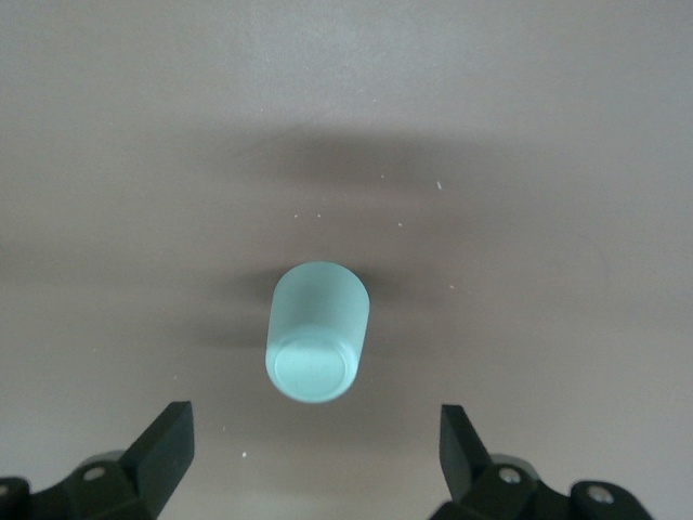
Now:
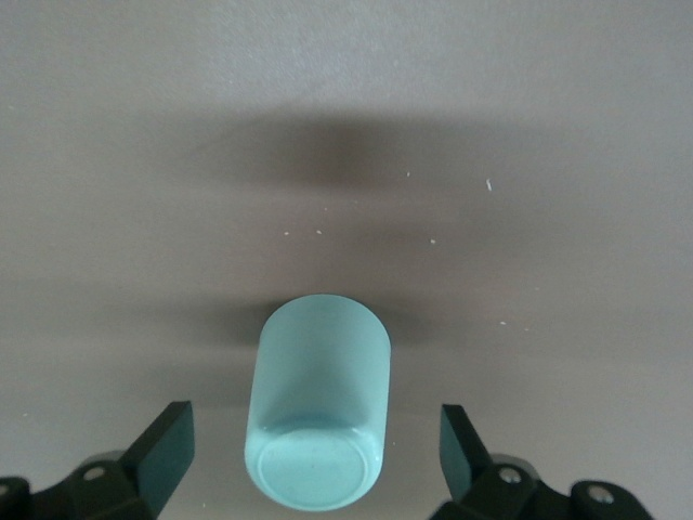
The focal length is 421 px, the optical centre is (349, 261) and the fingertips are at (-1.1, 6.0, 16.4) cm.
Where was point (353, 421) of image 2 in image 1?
[340, 337]
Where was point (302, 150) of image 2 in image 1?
[310, 157]
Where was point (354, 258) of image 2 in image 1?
[345, 236]
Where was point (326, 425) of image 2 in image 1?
[321, 338]
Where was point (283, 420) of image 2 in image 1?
[292, 336]
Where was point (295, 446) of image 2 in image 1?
[300, 351]
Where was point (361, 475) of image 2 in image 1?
[342, 373]
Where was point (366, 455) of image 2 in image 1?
[347, 362]
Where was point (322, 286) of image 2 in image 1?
[321, 256]
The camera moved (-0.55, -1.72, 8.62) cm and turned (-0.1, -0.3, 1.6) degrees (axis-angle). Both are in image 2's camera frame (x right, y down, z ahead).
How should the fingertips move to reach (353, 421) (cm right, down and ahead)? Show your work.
Match in image 1: (340, 337)
Lens distortion: small
Corrected for the turn = (340, 337) rotated by (0.1, 0.3, -1.6) degrees = (344, 336)
Parallax in y = 336 - 421 = -85 px
Pixels from centre = 336 - 261 = 75 px
Depth = (focal length × move down - pixels from centre × move ahead) / parallax = (421 × (-1.72) - 75 × 8.62) / (-85) = (-724.12 - 646.5) / (-85) = -1370.62 / (-85) = 16.1 cm
Right of the camera = (x - centre x) × depth / focal length = (353 - 349) × 16.1 / 421 = 0.2 cm
Down from the camera = (y - centre y) × depth / focal length = (421 - 261) × 16.1 / 421 = 6.1 cm
Offset = (right, down, depth) - fingertips = (0.2, 6.1, 16.1) - (-1.1, 6.0, 16.4) = (1.3, 0.1, -0.3) cm
Would the fingertips close on that exact spot? yes
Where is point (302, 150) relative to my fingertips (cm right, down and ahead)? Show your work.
Match in image 1: (310, 157)
Lens distortion: small
Corrected for the turn = (310, 157) rotated by (0.1, 0.3, -1.6) degrees = (309, 157)
Parallax in x = 309 - 302 = 7 px, too small to triangulate
Estimated depth ≈ 19.9 cm
Right of the camera = (x - centre x) × depth / focal length = (302 - 349) × 19.9 / 421 = -2.2 cm
Down from the camera = (y - centre y) × depth / focal length = (150 - 261) × 19.9 / 421 = -5.2 cm
Offset = (right, down, depth) - fingertips = (-2.2, -5.2, 19.9) - (-1.1, 6.0, 16.4) = (-1.1, -11.2, 3.5) cm
Would the fingertips close on that exact spot? no
